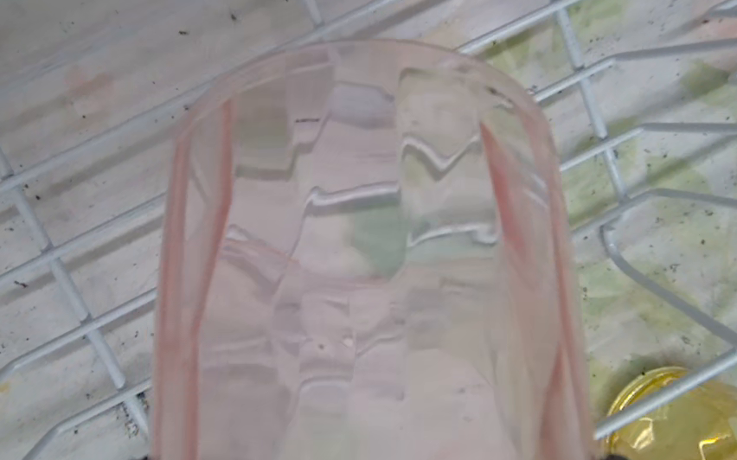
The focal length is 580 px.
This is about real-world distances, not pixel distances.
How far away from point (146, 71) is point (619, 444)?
239 millimetres

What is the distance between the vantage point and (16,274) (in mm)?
202

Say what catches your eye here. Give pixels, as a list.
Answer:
- pink tumbler (375, 367)

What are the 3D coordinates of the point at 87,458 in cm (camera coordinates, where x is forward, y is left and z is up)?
(23.3, 10.7, -8.0)

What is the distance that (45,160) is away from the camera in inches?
8.11

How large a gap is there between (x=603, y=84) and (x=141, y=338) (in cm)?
20.4

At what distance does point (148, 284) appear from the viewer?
22.2 cm

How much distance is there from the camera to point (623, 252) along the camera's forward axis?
0.813ft

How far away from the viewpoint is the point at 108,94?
8.14 inches

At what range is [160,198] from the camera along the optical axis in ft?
0.707

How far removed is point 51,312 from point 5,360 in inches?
0.92

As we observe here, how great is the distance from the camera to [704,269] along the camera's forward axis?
0.834ft

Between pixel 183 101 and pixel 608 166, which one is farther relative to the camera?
pixel 608 166

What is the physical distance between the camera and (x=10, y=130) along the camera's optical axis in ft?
0.674

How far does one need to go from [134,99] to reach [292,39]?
6.1cm

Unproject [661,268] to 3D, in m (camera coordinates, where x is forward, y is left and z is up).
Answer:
(0.252, -0.125, -0.014)

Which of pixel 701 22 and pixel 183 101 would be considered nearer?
pixel 183 101
